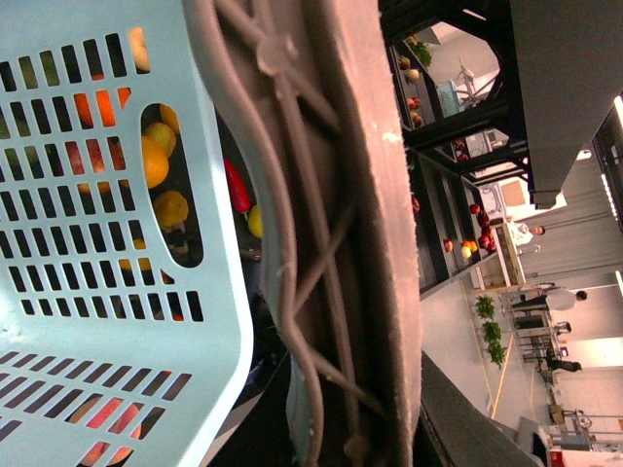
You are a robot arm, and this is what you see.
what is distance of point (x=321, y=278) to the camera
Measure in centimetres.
7.0 cm

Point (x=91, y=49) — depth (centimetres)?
23.3 cm

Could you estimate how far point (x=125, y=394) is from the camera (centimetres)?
24.1 cm

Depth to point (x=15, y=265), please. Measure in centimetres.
27.6 cm

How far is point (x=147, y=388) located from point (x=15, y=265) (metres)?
0.136 m

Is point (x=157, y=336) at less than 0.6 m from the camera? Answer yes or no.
Yes

